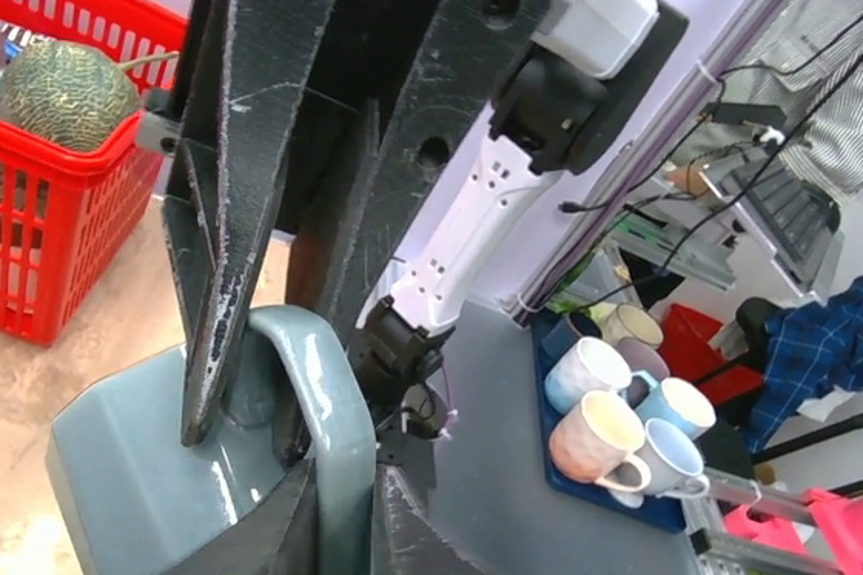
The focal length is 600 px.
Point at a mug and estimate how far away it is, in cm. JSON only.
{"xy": [597, 438], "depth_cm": 71.8}
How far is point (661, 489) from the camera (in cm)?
73.8
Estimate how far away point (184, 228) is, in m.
0.172
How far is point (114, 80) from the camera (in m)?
0.518
